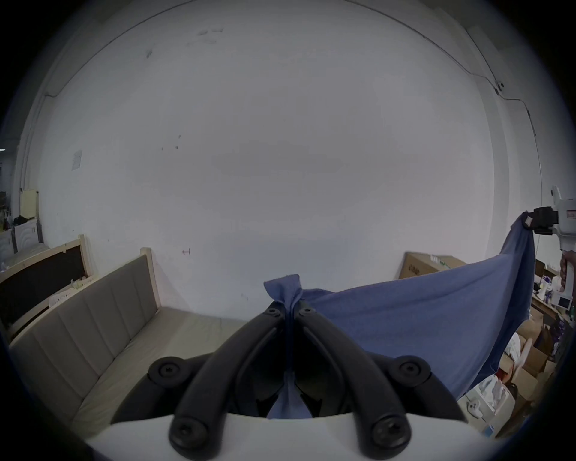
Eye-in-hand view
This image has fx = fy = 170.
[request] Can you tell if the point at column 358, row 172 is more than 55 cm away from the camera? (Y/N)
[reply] Y.
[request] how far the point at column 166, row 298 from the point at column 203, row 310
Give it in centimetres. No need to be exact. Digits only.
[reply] 27
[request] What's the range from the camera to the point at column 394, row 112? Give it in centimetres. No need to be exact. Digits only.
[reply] 71
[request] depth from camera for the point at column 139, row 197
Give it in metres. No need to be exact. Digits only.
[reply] 0.73
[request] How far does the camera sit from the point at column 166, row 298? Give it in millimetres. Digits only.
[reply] 854
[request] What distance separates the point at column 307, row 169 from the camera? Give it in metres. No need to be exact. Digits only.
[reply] 0.76
